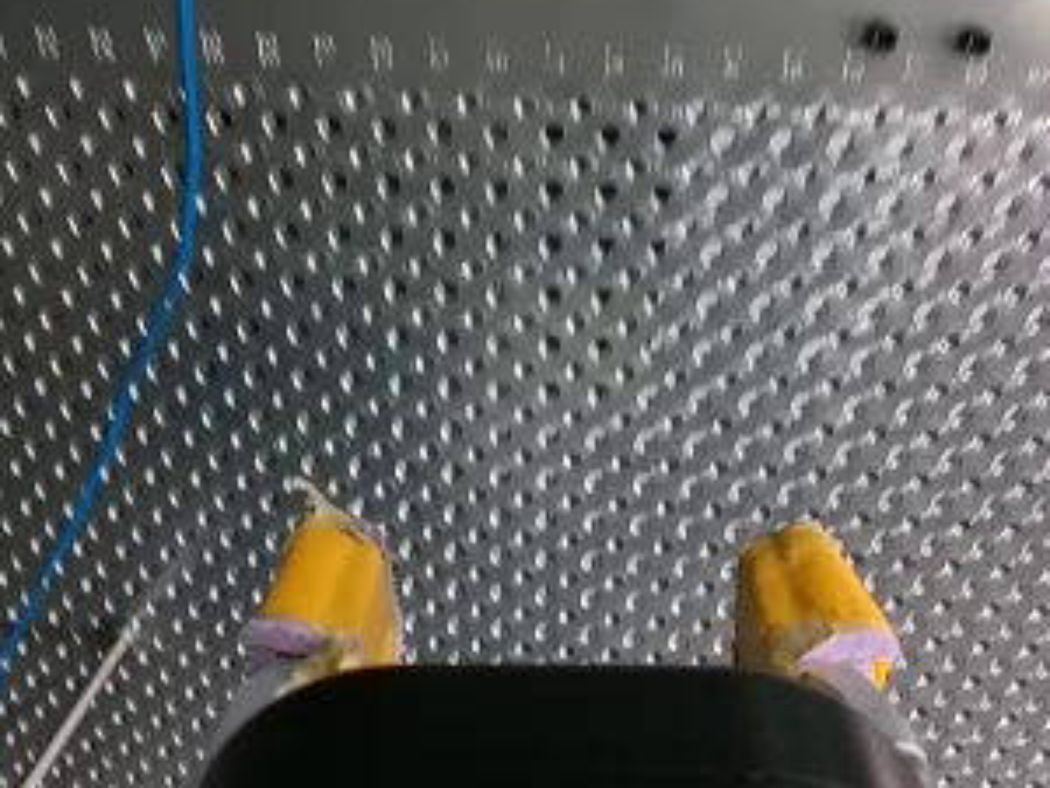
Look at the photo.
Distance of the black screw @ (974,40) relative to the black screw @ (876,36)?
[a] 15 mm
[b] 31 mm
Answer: [b]
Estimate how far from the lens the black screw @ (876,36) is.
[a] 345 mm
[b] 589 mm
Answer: [a]
